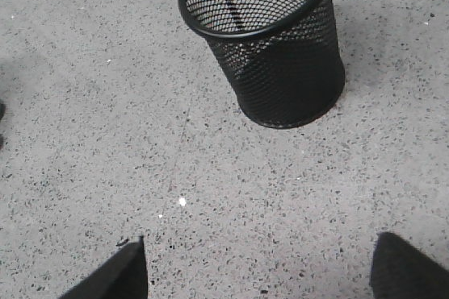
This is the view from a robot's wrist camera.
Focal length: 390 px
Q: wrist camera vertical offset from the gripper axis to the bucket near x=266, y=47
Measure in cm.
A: 5.3 centimeters up
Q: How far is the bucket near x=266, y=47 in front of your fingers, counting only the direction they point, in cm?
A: 12.1 centimeters
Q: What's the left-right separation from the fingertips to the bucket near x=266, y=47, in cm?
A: 0.4 centimeters right
